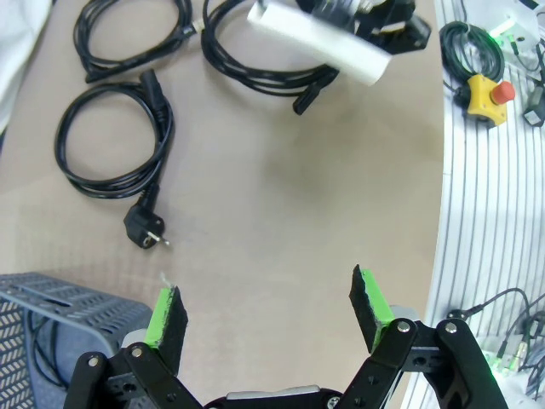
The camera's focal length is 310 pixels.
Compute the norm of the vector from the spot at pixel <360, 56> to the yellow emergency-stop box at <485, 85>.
Around 18.7in, point to point.

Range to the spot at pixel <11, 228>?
Close to 12.3in.

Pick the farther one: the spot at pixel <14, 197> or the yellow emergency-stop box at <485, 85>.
It would be the yellow emergency-stop box at <485, 85>.

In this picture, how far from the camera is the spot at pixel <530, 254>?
Roughly 19.0in.

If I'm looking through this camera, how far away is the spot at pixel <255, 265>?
Looks like 12.6in.

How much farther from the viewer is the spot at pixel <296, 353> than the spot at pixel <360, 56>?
About 6.9in further away.

